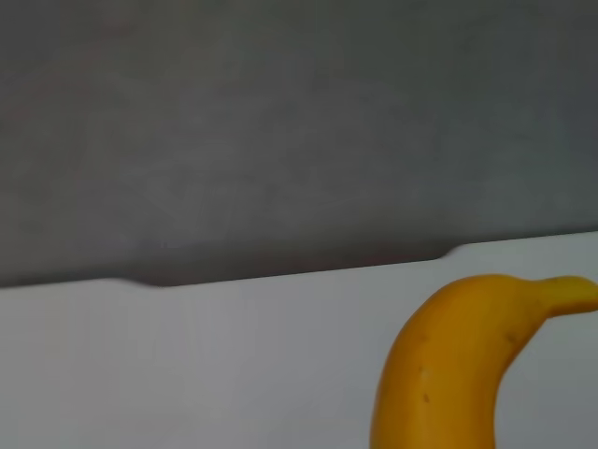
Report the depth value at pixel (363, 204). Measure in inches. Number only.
24.3
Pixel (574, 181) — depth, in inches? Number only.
26.9
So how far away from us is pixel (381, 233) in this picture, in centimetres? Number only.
64.7
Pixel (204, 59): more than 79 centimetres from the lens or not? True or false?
false
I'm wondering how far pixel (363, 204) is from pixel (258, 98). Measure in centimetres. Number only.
17.2
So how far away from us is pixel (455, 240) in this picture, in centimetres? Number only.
68.6
